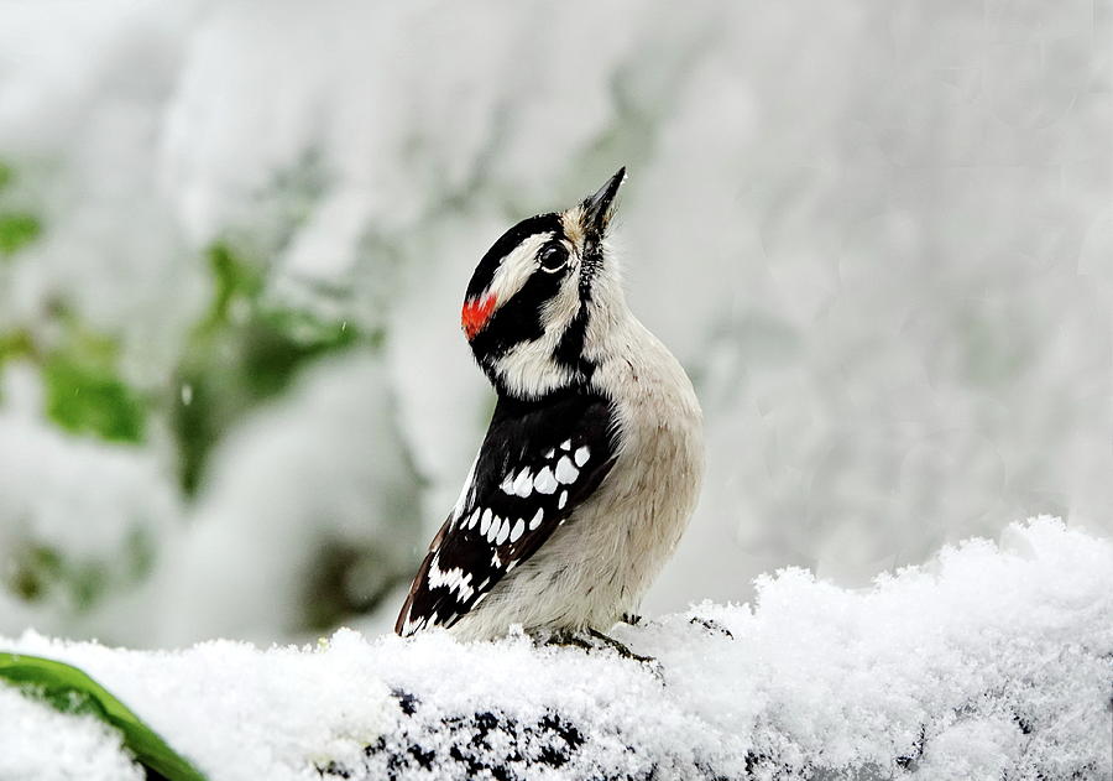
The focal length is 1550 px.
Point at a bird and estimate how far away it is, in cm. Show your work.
Position in the image: (562, 446)
Endpoints: (539, 635), (614, 175)
Apparent size = √((614 − 539)² + (635 − 175)²) = 466 px
Real size ≈ 11.3 cm
Depth = focal length × real size / apparent size = 1550 × 11.3 / 466 = 37.6 cm
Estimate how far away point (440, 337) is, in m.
0.502
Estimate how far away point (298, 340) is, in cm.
48.3
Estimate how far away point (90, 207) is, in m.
0.482
